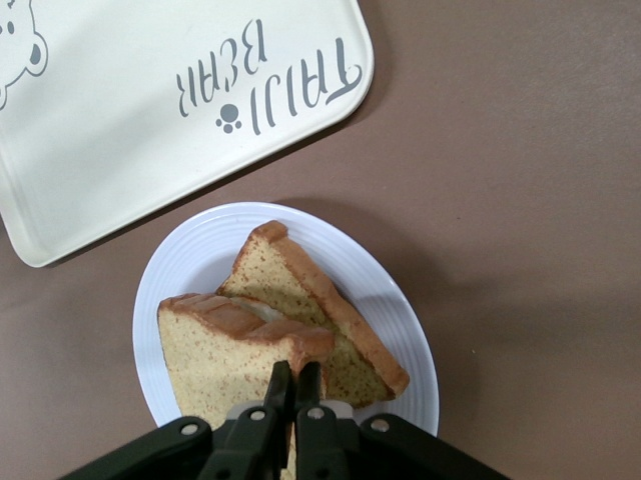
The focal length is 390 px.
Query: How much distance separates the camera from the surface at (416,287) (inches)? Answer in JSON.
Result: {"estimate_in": 9.0}
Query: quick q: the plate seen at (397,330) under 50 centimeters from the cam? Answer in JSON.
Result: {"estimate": true}
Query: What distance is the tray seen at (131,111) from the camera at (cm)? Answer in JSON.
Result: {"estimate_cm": 29.5}
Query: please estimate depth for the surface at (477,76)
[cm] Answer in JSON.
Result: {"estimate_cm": 20.0}
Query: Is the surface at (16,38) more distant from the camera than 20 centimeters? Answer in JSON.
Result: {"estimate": true}
